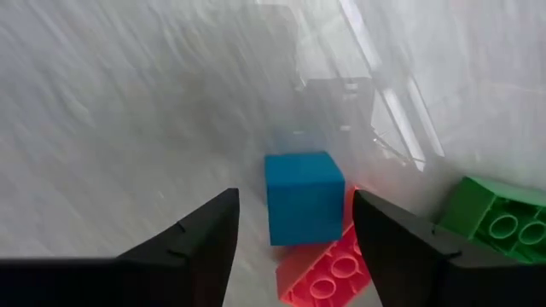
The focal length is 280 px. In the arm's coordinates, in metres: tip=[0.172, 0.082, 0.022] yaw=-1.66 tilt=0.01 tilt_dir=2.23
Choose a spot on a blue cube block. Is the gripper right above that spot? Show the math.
Blue cube block: at (304, 196)
Going straight down, the gripper lands at: (299, 201)
Offset right in the image ≈ 0.002 m
Offset up in the image ≈ 0.003 m
Image right, in the arm's axes = (cos(yaw), sin(yaw)) = (cos(-1.66), sin(-1.66)) = (-0.089, -0.996)
Image up, in the arm's axes = (-sin(yaw), cos(yaw)) = (0.996, -0.089)
Move = offset right × image right + offset up × image up = 0.002 × (-0.089, -0.996) + 0.003 × (0.996, -0.089) = (0.003, -0.002) m
Goal = tip + move = (0.172, 0.082) + (0.003, -0.002) = (0.175, 0.080) m
Length of the move = √(0.003² + (-0.002)²) = 0.004 m
Lined up (within 0.02 m)? 0.004 < 0.02, so yes
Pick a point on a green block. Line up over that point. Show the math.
Green block: at (503, 217)
Going straight down, the gripper lands at: (299, 201)
Offset right in the image ≈ 0.095 m
Offset up in the image ≈ -0.015 m
Image right, in the arm's axes = (cos(yaw), sin(yaw)) = (cos(-1.66), sin(-1.66)) = (-0.089, -0.996)
Image up, in the arm's axes = (-sin(yaw), cos(yaw)) = (0.996, -0.089)
Move = offset right × image right + offset up × image up = 0.095 × (-0.089, -0.996) + (-0.015) × (0.996, -0.089) = (-0.023, -0.093) m
Goal = tip + move = (0.172, 0.082) + (-0.023, -0.093) = (0.149, -0.011) m
Length of the move = √((-0.023)² + (-0.093)²) = 0.096 m
Lined up before moving (within 0.02 m)? 0.096 ≥ 0.02, so no
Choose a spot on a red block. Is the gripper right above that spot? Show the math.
Red block: at (328, 273)
Going straight down, the gripper lands at: (299, 201)
Offset right in the image ≈ 0.017 m
Offset up in the image ≈ -0.046 m
Image right, in the arm's axes = (cos(yaw), sin(yaw)) = (cos(-1.66), sin(-1.66)) = (-0.089, -0.996)
Image up, in the arm's axes = (-sin(yaw), cos(yaw)) = (0.996, -0.089)
Move = offset right × image right + offset up × image up = 0.017 × (-0.089, -0.996) + (-0.046) × (0.996, -0.089) = (-0.047, -0.013) m
Goal = tip + move = (0.172, 0.082) + (-0.047, -0.013) = (0.125, 0.069) m
Length of the move = √((-0.047)² + (-0.013)²) = 0.049 m
Lined up (within 0.02 m)? 0.049 ≥ 0.02, so no
